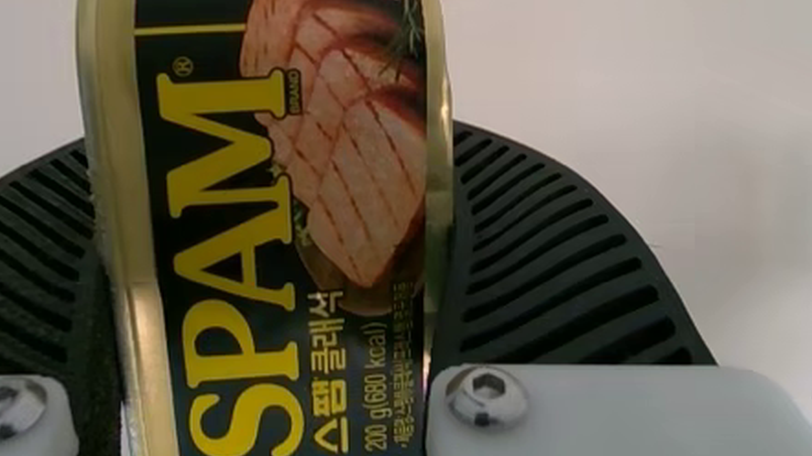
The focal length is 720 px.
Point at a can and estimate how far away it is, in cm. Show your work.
Location: (288, 246)
Endpoints: (106, 248), (449, 216)
Size in pixels = √((449 − 106)² + (248 − 216)²) = 344 px
Actual size ≈ 4.7 cm
Depth = focal length × actual size / size in pixels = 720 × 4.7 / 344 = 9.8 cm
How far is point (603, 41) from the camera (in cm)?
41.0
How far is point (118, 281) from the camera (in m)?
0.10
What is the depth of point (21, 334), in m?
0.08
